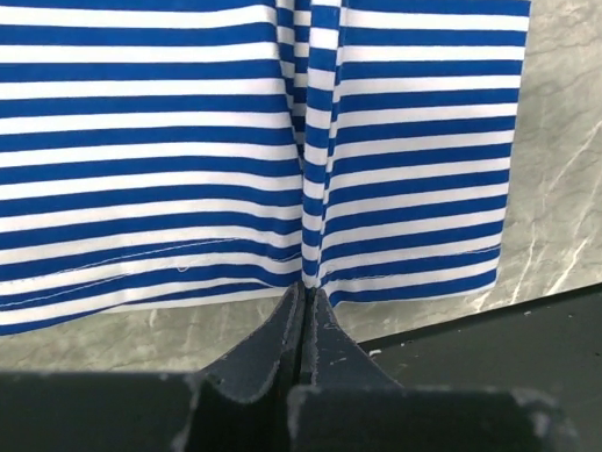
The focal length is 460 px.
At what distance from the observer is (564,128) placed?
7.29 inches

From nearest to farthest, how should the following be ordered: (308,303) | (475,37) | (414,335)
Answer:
(308,303)
(475,37)
(414,335)

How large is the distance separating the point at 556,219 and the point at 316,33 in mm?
138

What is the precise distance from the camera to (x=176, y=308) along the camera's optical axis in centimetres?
17.5

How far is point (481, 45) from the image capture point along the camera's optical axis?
15.3cm

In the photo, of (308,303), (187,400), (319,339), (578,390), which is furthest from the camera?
(578,390)

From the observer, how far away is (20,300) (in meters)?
0.149

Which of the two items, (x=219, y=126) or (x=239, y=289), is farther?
(x=239, y=289)

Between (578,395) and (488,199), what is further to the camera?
(578,395)

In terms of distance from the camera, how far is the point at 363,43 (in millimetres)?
146

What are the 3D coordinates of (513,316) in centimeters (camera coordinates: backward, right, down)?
(-21.1, 10.2, 4.3)

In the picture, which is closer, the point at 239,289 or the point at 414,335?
the point at 239,289

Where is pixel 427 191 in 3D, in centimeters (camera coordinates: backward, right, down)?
(-16.6, 4.7, -1.3)

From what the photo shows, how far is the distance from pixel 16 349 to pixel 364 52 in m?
0.159

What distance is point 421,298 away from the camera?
0.179m

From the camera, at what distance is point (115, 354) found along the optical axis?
175 mm

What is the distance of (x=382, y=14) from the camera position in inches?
5.66

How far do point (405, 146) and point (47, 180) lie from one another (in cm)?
11.6

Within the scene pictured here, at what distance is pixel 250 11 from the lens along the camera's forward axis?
0.137 m

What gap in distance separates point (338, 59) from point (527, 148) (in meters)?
0.095

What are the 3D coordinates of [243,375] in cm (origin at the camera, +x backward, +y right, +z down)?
(-7.7, -1.0, 2.6)

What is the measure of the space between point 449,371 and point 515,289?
1.96 inches

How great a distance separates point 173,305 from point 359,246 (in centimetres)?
7.1
